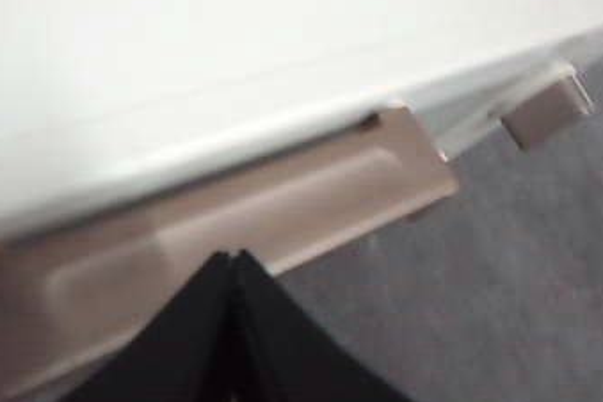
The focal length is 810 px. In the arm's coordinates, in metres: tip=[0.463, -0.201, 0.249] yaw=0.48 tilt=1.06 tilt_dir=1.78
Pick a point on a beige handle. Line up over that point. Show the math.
Beige handle: pixel (184, 257)
Spot straight below the gripper: (174, 363)
Offset right in the image ~ 0.006 m
Offset up in the image ~ 0.029 m
Image right, in the arm's axes = (cos(yaw), sin(yaw)) = (cos(0.48), sin(0.48)) = (0.887, 0.462)
Image up, in the arm's axes = (-sin(yaw), cos(yaw)) = (-0.462, 0.887)
Move = offset right * image right + offset up * image up = 0.006 * (0.887, 0.462) + 0.029 * (-0.462, 0.887) = (-0.008, 0.028) m
Goal = tip + move = (0.463, -0.201) + (-0.008, 0.028) = (0.455, -0.173) m
Distance to move = sqrt((-0.008)**2 + 0.028**2) = 0.029 m
Already lined up (within 0.02 m)? 0.029 >= 0.02, so no
